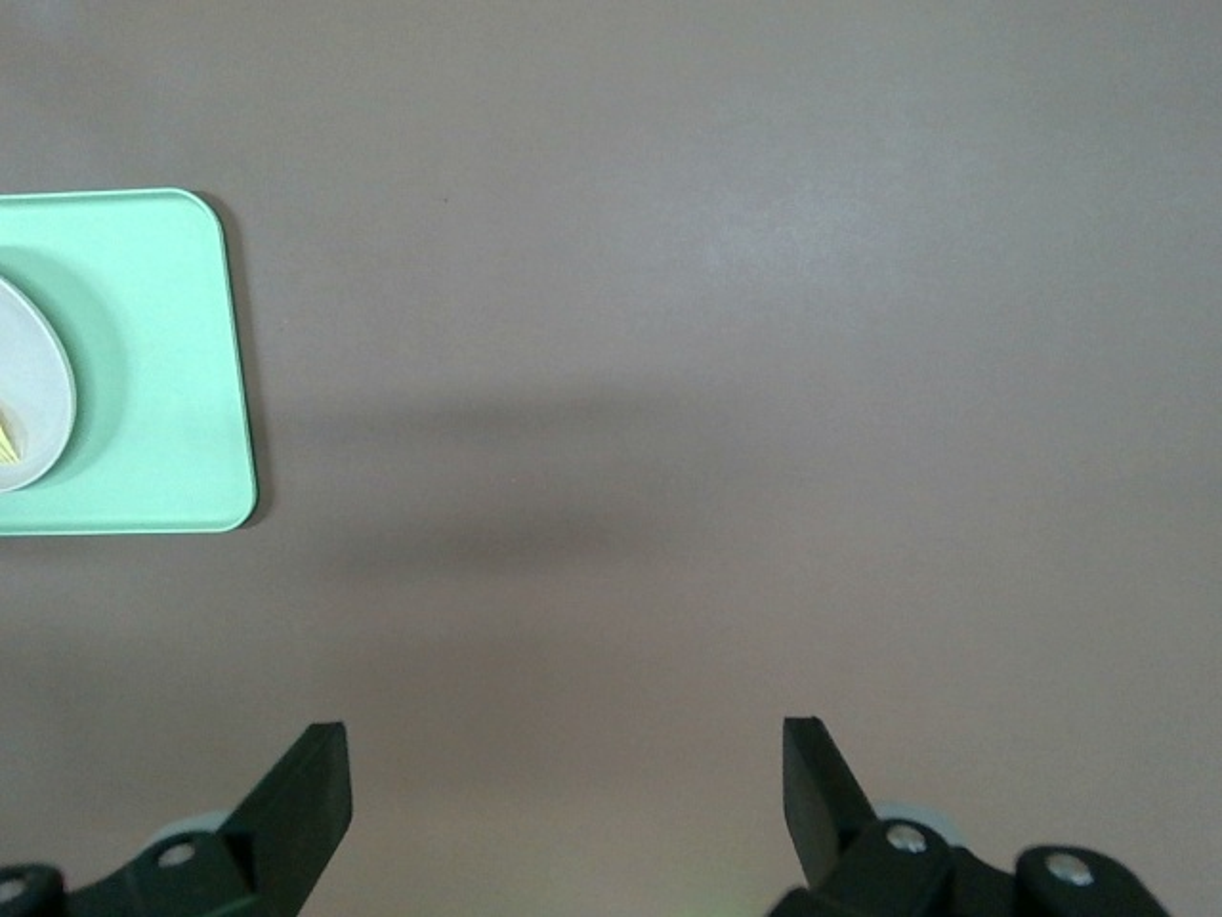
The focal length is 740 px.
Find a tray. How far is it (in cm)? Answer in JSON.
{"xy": [125, 268], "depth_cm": 56.5}
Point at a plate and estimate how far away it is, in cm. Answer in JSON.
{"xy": [35, 373], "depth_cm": 58.7}
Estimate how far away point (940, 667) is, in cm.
59.2
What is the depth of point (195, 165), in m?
0.546
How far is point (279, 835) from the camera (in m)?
0.118
